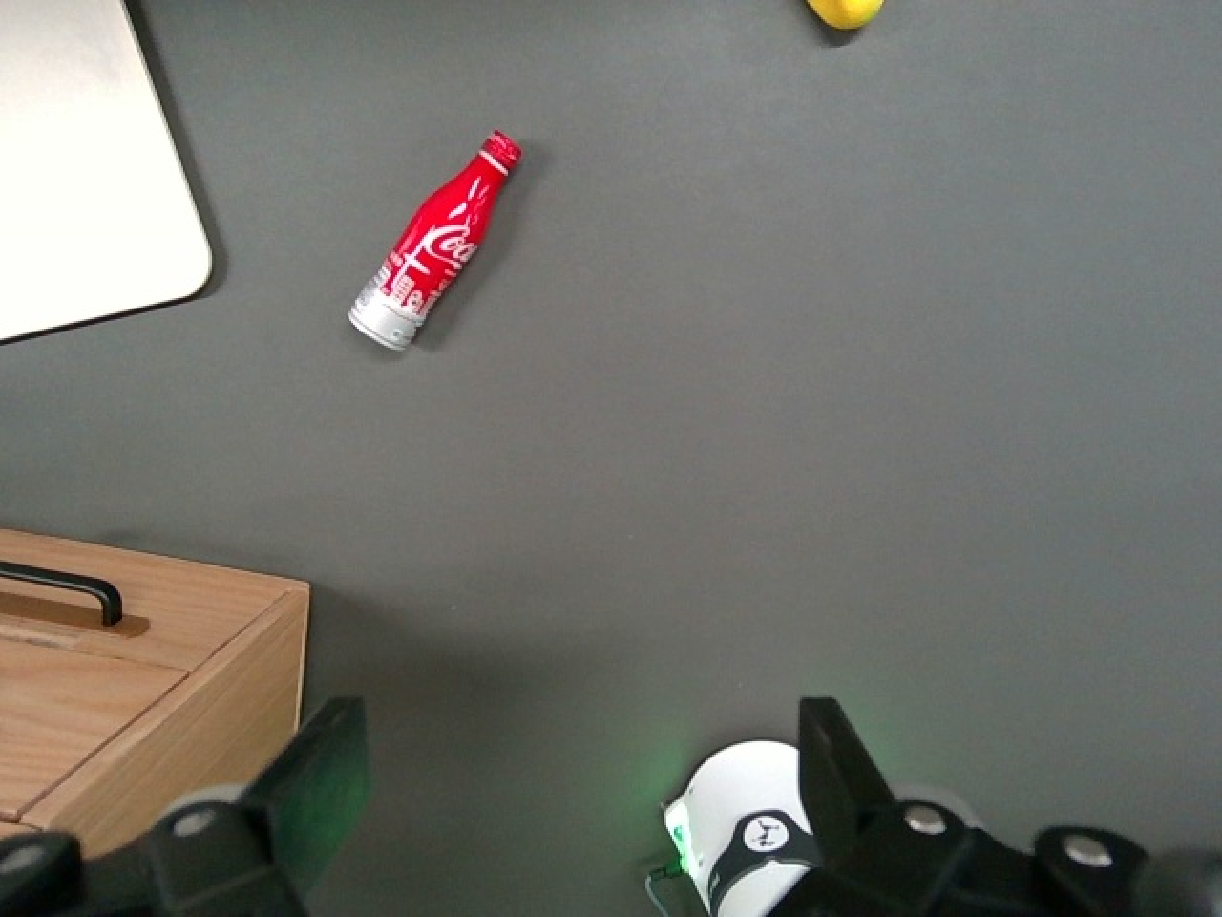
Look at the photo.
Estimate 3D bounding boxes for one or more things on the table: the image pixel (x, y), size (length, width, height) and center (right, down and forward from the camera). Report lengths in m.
- red Coca-Cola bottle: [438, 241], [0.183, 0.051, 0.054], [-0.131, -0.173, 0.586] m

